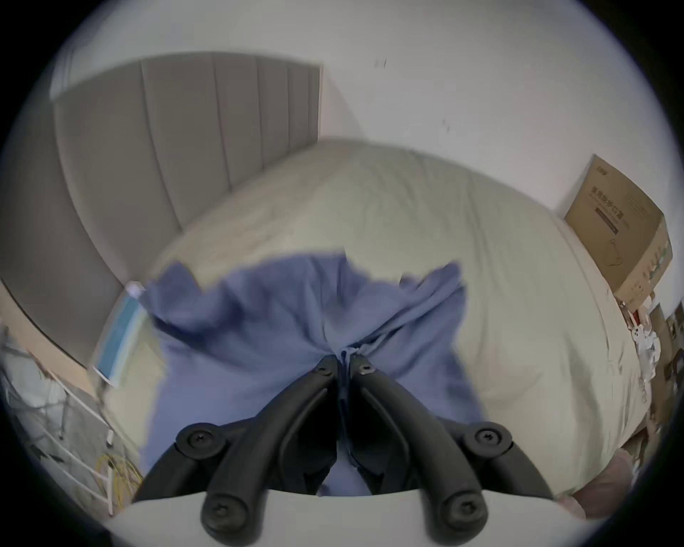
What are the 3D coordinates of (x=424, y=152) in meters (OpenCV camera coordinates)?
(0.389, -0.576, 0.799)

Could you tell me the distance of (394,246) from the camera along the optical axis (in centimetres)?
31.2

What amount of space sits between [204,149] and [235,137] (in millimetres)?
99

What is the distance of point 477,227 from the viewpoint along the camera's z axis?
1.303ft

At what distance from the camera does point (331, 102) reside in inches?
28.32

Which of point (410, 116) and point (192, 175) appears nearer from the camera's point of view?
point (192, 175)

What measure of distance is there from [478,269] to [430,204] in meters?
0.206

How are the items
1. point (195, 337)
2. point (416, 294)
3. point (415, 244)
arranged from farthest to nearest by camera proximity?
point (415, 244)
point (416, 294)
point (195, 337)

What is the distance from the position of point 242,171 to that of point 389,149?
64.0cm

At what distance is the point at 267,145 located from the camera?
1.577 ft

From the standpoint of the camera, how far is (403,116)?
2.297ft

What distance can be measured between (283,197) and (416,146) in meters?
0.759

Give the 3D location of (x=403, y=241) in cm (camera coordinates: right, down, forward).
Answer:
(10.2, -5.4, 32.4)

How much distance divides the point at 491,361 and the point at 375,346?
0.541 ft

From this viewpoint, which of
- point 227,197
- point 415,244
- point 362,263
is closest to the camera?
point 362,263

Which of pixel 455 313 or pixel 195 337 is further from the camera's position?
pixel 455 313

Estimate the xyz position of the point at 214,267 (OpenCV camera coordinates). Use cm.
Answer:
(-18.4, -1.0, 25.6)

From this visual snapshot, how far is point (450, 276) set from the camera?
26.4 centimetres

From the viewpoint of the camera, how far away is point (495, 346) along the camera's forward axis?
0.683ft

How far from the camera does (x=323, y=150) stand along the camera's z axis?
2.136ft

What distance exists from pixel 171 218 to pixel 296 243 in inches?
9.86

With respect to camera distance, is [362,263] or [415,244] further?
[415,244]

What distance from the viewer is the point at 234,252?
0.910 feet
